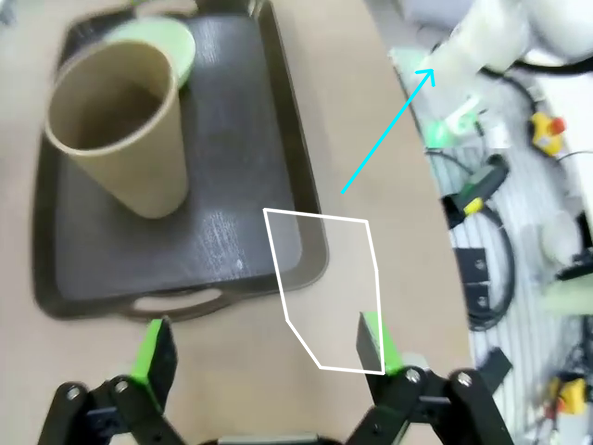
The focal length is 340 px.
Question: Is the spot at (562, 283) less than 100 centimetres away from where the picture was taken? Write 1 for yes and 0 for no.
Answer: 1

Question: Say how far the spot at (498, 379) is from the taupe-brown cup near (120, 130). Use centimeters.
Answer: 63.9 centimetres

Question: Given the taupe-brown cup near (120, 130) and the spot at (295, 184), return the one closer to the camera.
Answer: the taupe-brown cup near (120, 130)

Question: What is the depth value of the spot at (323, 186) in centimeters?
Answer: 35.1 centimetres

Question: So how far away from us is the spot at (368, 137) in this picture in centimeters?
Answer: 37.9 centimetres

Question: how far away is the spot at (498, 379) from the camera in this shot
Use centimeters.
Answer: 45.9 centimetres

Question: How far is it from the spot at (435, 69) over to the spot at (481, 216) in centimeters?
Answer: 28.2 centimetres

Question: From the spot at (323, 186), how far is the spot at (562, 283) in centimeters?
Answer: 51.5 centimetres

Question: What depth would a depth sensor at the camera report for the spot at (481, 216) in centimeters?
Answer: 55.0 centimetres

